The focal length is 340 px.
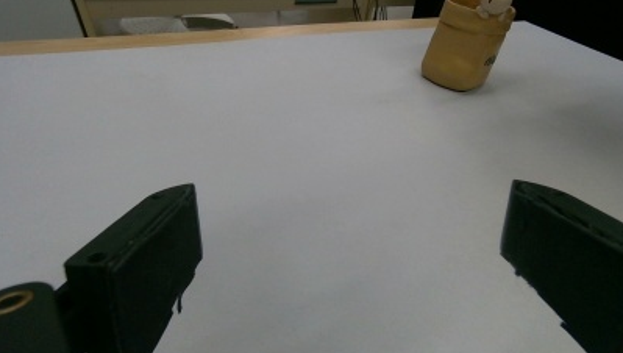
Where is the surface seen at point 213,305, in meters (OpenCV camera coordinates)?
(-0.046, 0.061, 0.161)

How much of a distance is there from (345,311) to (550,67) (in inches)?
17.68

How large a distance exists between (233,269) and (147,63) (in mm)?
259

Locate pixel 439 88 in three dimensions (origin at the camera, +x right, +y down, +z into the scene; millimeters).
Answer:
(136, -93, 356)

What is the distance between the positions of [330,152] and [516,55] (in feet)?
1.184

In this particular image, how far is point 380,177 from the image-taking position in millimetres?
240

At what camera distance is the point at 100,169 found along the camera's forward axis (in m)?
0.222

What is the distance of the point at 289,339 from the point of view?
0.498 ft

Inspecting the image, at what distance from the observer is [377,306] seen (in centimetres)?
16.7

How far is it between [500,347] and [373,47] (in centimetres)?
36.2

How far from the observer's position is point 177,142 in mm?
249

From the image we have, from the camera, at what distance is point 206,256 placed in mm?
180

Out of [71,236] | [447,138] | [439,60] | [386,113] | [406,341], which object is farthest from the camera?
[439,60]

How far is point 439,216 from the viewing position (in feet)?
0.711

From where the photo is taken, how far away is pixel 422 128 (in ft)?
0.963

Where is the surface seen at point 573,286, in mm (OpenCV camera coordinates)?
(56, 24, 71)

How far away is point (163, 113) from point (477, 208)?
247 mm

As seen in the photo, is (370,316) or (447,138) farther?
(447,138)

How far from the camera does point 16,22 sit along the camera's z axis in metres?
1.069

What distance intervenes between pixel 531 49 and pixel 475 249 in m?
0.426

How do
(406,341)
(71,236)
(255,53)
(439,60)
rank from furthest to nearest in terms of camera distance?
(255,53) > (439,60) > (71,236) > (406,341)

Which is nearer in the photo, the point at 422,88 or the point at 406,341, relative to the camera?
the point at 406,341

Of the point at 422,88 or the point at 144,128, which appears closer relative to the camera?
the point at 144,128
